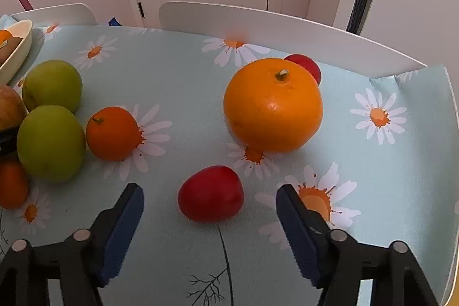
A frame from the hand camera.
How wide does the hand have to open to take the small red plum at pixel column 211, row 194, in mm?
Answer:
35 millimeters.
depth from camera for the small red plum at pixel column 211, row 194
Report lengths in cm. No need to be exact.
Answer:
11 centimeters.
